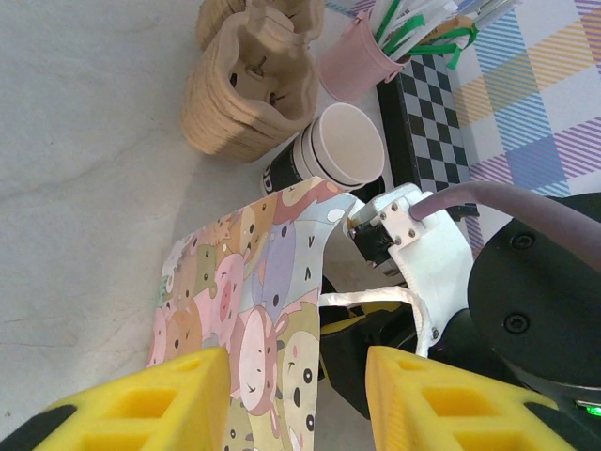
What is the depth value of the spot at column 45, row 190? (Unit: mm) 338
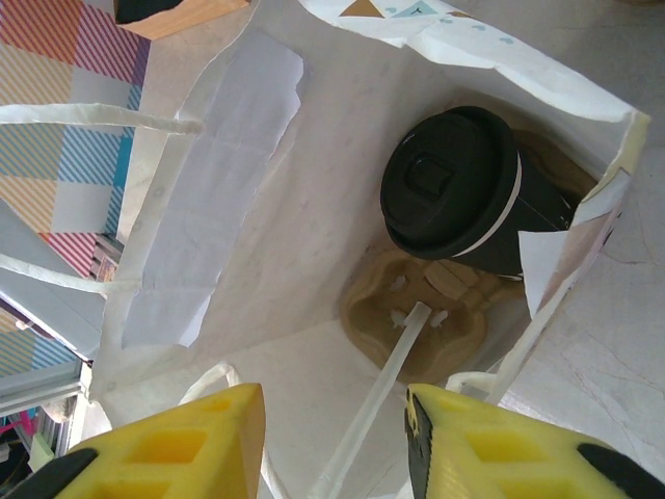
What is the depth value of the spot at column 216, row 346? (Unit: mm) 241
